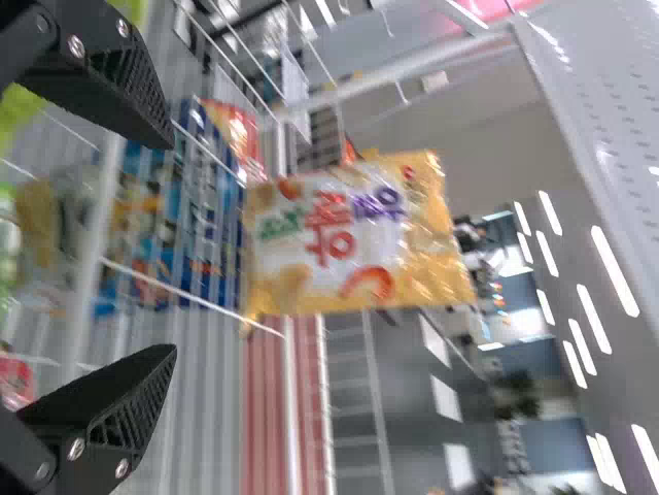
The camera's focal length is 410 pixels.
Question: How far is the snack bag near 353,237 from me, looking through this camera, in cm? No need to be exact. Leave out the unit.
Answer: 39

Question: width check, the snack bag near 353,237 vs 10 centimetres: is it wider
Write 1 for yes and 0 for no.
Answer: 1

